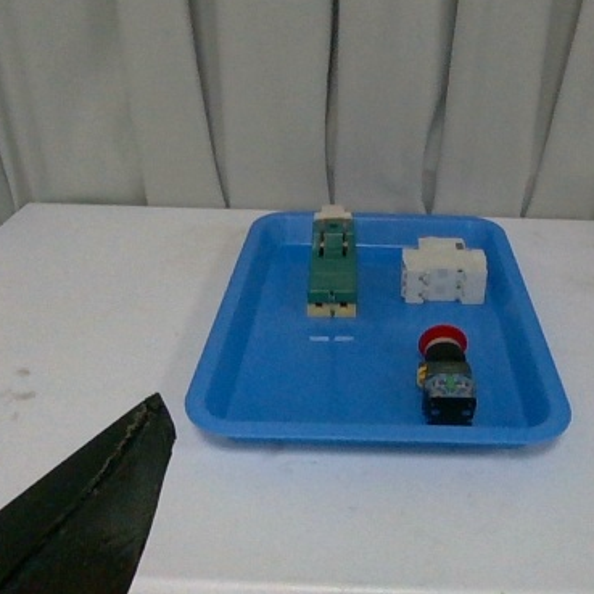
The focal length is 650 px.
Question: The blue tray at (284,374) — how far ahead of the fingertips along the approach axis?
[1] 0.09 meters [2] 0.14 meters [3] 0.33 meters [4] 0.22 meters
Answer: 3

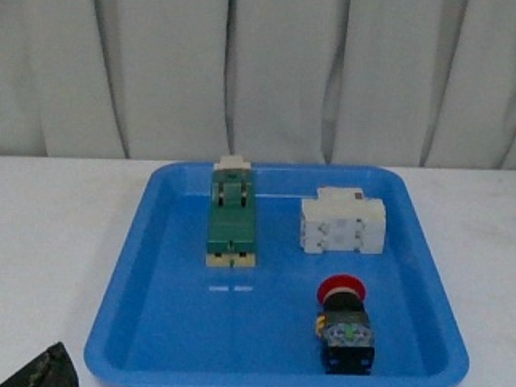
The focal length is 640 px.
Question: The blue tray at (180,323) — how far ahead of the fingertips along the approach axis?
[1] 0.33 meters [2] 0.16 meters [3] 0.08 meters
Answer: 1

